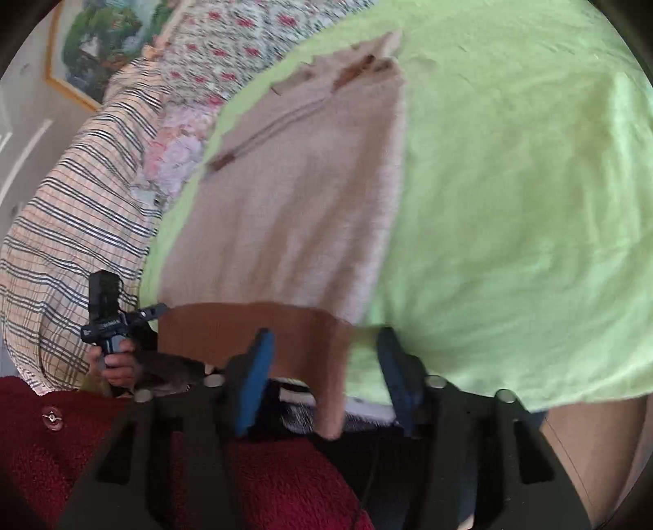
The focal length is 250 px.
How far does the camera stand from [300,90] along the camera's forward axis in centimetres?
36.9

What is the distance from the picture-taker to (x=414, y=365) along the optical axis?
0.272 ft

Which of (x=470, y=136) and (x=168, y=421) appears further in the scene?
(x=470, y=136)

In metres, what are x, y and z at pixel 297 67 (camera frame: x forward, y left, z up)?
(0.458, 0.065, 0.486)

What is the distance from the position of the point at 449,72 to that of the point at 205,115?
0.814 meters

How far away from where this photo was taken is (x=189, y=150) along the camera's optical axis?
67.4 centimetres

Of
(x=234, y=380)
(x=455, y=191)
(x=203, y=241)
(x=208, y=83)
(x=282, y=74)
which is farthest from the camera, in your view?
(x=208, y=83)

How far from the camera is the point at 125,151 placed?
22.65 inches

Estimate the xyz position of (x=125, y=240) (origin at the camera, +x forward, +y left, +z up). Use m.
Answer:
(0.572, 0.588, 0.086)

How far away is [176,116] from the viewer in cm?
65.2

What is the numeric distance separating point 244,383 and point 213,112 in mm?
908

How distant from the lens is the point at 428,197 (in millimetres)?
134

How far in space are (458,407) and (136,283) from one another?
764 millimetres

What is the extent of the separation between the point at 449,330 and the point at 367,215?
0.276ft

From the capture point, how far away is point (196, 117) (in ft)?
2.182

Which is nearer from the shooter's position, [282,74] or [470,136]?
[470,136]

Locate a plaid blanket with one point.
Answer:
(69, 228)

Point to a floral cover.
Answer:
(212, 61)

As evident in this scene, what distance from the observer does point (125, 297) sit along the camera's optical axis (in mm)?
527
